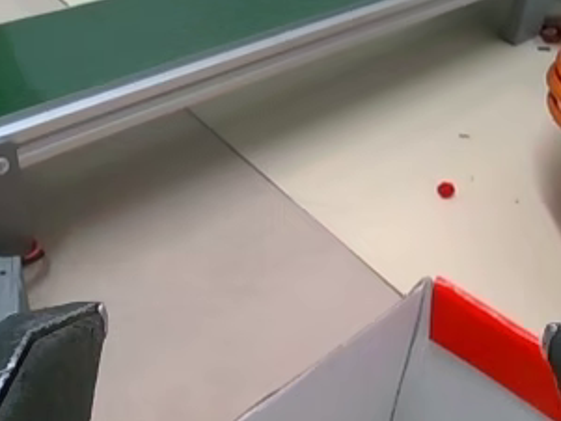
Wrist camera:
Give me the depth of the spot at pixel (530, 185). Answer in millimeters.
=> The camera is 437 mm from the spot at pixel (530, 185).
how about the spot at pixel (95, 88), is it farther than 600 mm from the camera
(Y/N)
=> N.
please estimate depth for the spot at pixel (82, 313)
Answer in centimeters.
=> Looks like 9.5 cm.
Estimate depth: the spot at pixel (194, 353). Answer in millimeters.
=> 307 mm or so.
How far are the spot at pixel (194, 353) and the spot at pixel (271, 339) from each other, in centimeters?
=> Just about 3.4 cm.
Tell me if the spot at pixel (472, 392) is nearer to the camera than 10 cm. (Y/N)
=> N.
